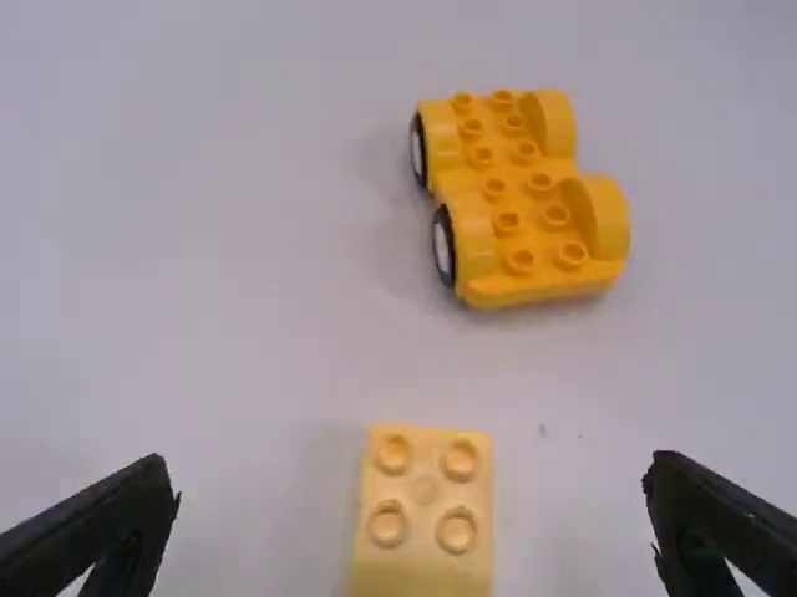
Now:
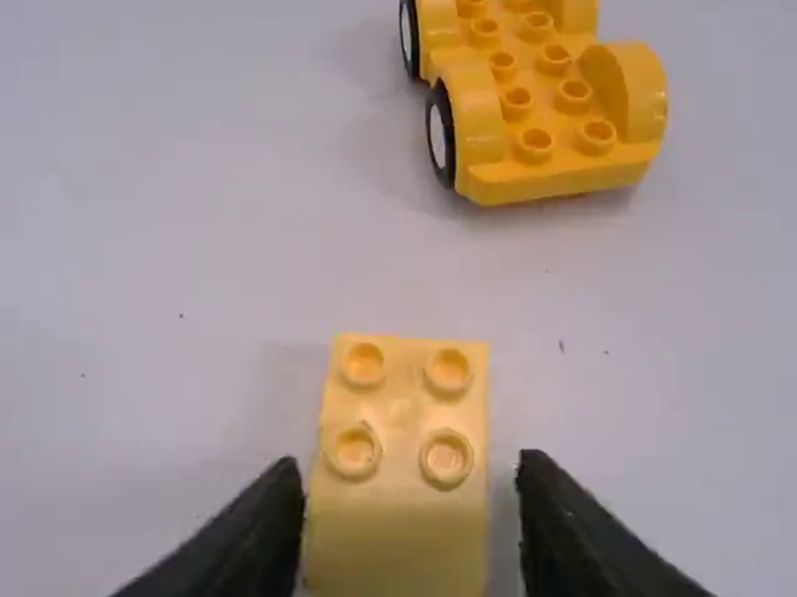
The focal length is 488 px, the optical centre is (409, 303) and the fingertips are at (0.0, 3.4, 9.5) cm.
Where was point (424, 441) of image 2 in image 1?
[442, 516]
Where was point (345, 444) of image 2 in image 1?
[379, 518]
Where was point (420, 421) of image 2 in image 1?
[438, 499]
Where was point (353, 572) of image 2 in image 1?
out of view
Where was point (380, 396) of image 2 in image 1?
[406, 478]
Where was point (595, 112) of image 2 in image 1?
[572, 233]
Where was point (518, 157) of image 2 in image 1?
[508, 271]
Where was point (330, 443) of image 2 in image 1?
[368, 517]
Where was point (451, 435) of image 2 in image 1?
[463, 512]
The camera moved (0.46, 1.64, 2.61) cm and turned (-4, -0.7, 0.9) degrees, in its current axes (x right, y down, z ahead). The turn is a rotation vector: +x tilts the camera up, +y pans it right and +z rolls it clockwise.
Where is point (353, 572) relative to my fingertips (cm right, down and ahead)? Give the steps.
Match in image 1: out of view, so can't triangulate
Depth ≈ 8.0 cm
Right of the camera = (x - centre x) · depth / focal length = (353 - 409) · 8.0 / 488 = -0.9 cm
Down from the camera = (y - centre y) · depth / focal length = (572 - 303) · 8.0 / 488 = 4.4 cm
From the fingertips = (right, down, depth) - fingertips = (-0.9, 4.4, 8.0) - (0.0, 3.4, 9.5) = (-0.9, 1.0, -1.5) cm
Between the fingers? yes
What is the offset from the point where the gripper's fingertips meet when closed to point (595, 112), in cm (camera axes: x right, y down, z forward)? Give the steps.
Match in image 1: (572, 233)
Lens distortion: small
Without the rotation = (572, 233) rotated by (4, 0.7, -0.9) degrees = (579, 195)
Disparity in y = 195 - 112 = 83 px
Pixels from centre = 195 - 303 = -108 px
Depth = (focal length · move down - pixels from centre · move ahead) / disparity = (488 · 1.64 - (-108) · 2.61) / 83 = (800.32 - (-281.88)) / 83 = 1082.2 / 83 = 13.0 cm
Right of the camera = (x - centre x) · depth / focal length = (595 - 409) · 13.0 / 488 = 5.0 cm
Down from the camera = (y - centre y) · depth / focal length = (112 - 303) · 13.0 / 488 = -5.1 cm
From the fingertips = (right, down, depth) - fingertips = (5.0, -5.1, 13.0) - (0.0, 3.4, 9.5) = (5.0, -8.5, 3.5) cm
Between the fingers? no
